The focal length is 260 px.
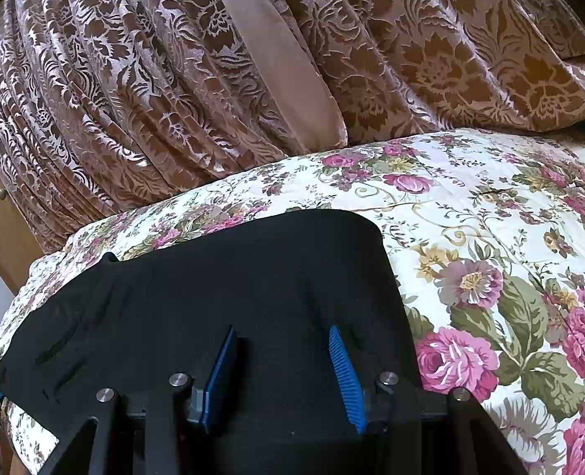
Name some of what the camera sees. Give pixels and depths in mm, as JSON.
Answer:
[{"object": "floral bedspread", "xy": [495, 230], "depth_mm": 184}, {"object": "brown patterned curtain", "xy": [163, 77], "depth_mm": 405}, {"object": "black pants", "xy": [213, 297], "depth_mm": 167}]

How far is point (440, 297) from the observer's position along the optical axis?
0.149 metres

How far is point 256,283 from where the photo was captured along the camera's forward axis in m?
0.166

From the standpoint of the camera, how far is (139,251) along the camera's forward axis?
34.0cm

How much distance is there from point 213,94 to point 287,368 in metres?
0.476

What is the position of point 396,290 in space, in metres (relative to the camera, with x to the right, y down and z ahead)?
(0.064, 0.031, 0.145)

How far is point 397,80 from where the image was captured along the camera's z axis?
1.409ft

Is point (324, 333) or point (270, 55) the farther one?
point (270, 55)

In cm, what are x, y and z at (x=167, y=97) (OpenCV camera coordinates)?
(-25.8, -30.5, 43.7)

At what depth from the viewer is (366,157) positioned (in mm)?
383

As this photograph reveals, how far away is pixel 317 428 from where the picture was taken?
8.0cm

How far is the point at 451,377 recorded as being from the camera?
0.098 m

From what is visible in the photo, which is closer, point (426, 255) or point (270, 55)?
point (426, 255)

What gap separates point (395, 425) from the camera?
0.051m

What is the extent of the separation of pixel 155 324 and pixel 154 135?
49.3 centimetres

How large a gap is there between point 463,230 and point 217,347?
223 millimetres

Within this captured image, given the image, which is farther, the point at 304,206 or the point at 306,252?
the point at 304,206

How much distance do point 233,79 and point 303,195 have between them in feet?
1.095
